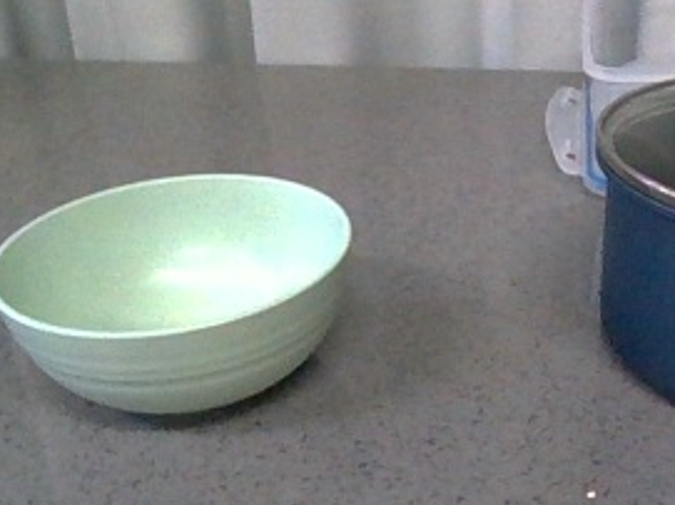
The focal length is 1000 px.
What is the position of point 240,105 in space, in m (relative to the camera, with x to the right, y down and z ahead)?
(-0.066, -0.104, 0.743)

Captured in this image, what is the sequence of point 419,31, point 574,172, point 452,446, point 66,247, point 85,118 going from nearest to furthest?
point 452,446, point 66,247, point 574,172, point 85,118, point 419,31

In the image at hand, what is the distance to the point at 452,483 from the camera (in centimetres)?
34.6

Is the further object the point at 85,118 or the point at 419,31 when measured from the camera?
the point at 419,31

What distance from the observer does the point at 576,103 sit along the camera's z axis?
66.6cm

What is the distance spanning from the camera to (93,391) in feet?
1.24

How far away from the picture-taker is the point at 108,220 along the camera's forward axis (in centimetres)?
45.4

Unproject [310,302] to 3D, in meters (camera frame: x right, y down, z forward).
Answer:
(-0.009, 0.019, 0.374)

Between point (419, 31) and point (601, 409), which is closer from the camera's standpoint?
point (601, 409)

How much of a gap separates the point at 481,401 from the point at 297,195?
0.12 m

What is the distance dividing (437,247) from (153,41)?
42.5 centimetres

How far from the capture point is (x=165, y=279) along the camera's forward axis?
18.27 inches

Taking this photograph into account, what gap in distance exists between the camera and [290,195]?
1.462 feet

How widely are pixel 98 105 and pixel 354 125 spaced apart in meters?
0.20

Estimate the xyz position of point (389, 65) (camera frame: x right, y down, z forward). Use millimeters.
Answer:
(45, -151, 826)

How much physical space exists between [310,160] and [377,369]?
24.9 cm

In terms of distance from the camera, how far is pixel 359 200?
57.8 cm

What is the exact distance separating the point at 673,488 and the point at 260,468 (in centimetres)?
14.9

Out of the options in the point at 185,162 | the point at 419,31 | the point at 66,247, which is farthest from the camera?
the point at 419,31

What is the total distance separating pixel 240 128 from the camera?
2.296 feet

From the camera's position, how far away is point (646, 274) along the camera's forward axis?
14.30 inches

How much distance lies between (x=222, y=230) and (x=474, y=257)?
125 mm

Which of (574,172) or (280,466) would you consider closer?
(280,466)
